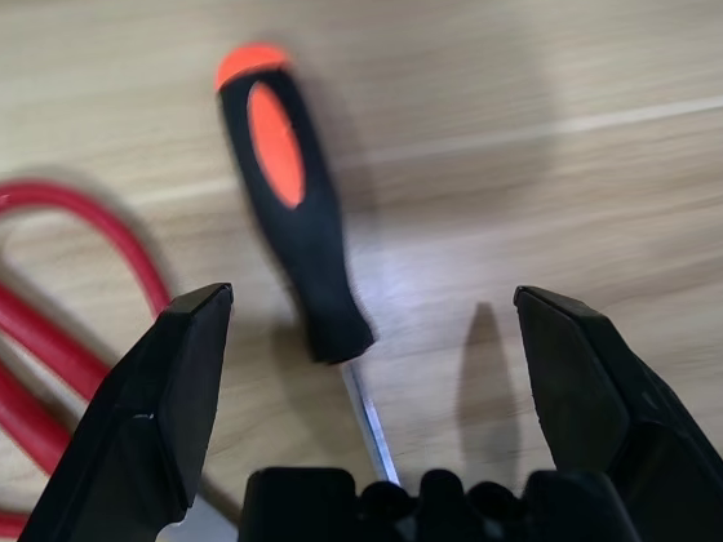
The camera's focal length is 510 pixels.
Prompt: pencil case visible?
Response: nope

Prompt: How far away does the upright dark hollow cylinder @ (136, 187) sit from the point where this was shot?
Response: I'd need a view that shows the upright dark hollow cylinder, and this one doesn't.

